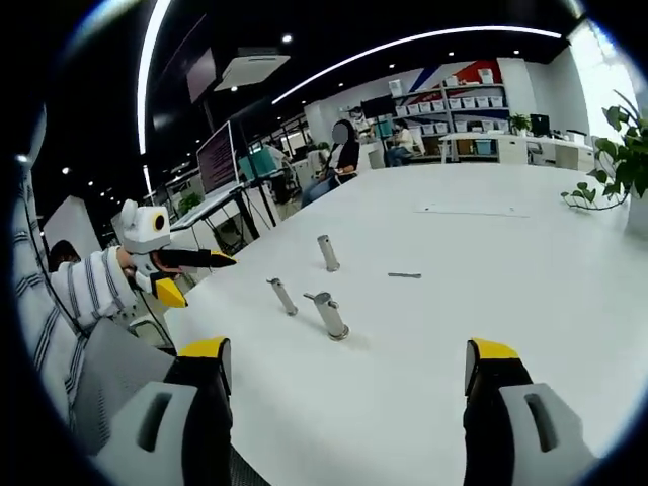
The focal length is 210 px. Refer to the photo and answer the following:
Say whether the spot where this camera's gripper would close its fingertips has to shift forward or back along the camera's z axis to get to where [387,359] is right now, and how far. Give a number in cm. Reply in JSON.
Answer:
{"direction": "forward", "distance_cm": 7.7}

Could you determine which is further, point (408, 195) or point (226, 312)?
point (408, 195)

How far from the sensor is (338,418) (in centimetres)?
15.6

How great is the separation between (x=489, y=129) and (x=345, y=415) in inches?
213.76

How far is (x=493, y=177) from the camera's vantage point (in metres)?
0.58

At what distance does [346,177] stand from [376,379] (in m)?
2.28

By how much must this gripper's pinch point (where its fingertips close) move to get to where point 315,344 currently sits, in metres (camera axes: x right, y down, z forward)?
(-0.031, 0.059, 0.123)

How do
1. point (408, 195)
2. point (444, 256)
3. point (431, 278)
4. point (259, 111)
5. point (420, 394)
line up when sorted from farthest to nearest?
point (259, 111)
point (408, 195)
point (444, 256)
point (431, 278)
point (420, 394)

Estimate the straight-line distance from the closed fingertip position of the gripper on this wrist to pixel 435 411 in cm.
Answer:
11.8

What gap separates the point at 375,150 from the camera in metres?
3.76

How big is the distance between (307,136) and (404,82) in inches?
125.45

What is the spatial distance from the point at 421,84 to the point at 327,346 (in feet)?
19.48

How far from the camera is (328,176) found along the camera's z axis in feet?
7.56

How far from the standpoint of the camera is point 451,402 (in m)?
0.14

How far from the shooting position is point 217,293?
0.43m

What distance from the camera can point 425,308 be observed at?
248mm

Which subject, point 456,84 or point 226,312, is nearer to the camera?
point 226,312

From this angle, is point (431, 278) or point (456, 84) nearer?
point (431, 278)

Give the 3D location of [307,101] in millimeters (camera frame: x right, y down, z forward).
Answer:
(-905, -4398, 5328)

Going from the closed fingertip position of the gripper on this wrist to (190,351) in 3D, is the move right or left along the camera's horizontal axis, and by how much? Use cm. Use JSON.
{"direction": "left", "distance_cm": 10.2}

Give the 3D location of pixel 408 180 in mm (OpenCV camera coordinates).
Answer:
(274, -260, 770)

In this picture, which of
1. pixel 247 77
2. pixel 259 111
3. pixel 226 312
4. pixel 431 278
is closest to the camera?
pixel 431 278

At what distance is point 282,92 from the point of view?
417.8 cm

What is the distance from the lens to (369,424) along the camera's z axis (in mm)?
143

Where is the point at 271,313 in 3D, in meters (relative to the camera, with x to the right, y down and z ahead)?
(-0.105, 0.105, 0.323)

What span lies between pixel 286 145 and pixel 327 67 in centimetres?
268.0

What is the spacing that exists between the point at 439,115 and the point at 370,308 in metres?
5.43
